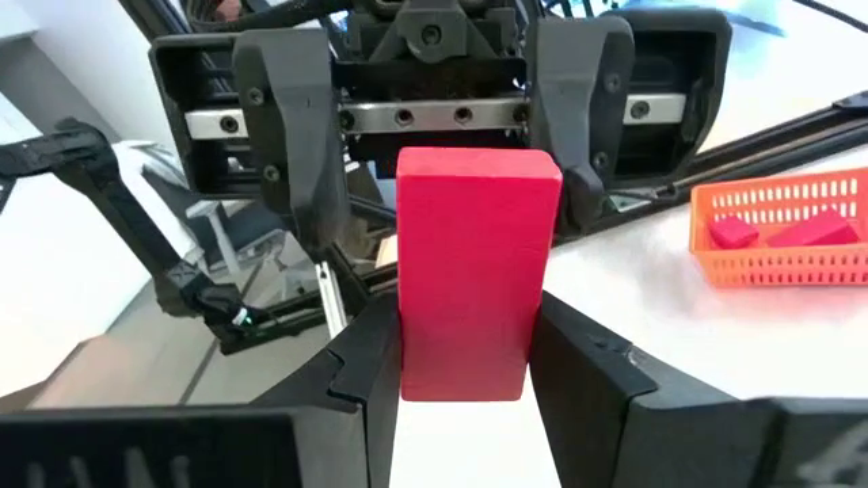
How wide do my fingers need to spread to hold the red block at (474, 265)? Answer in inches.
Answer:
1.2
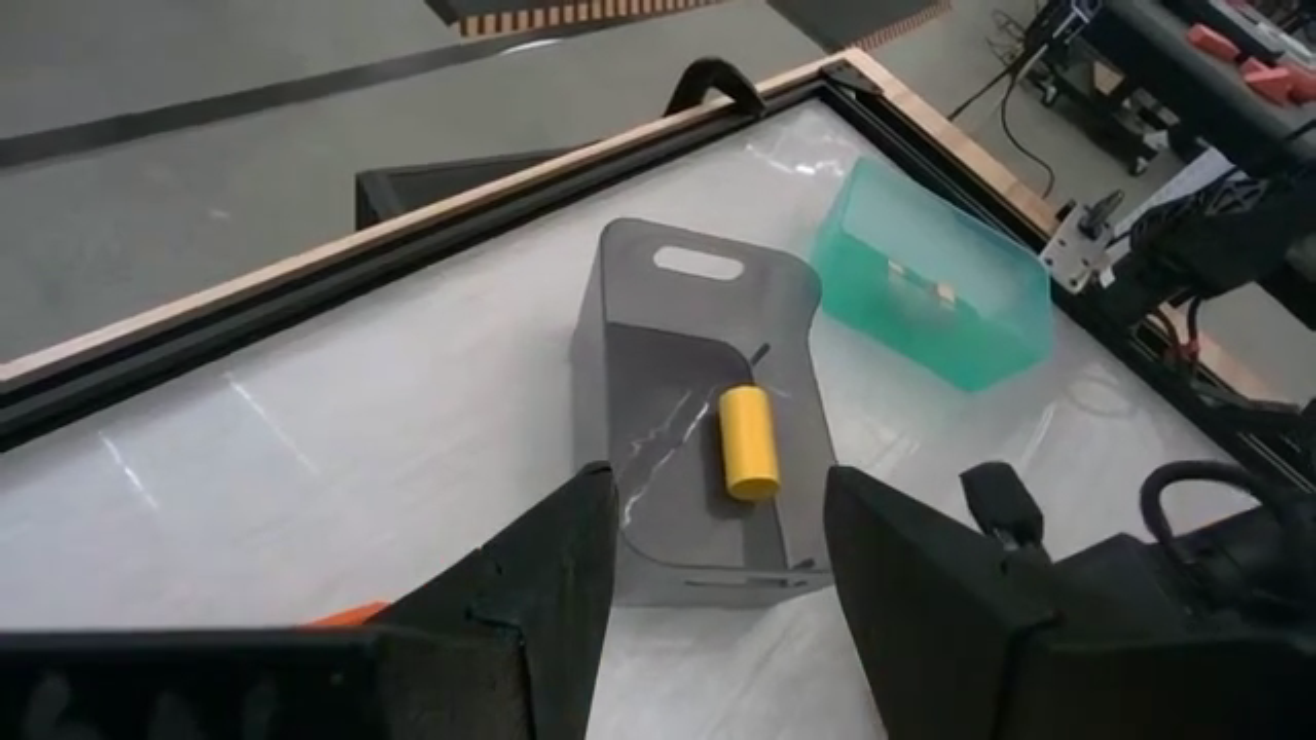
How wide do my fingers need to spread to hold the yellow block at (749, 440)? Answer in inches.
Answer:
1.1
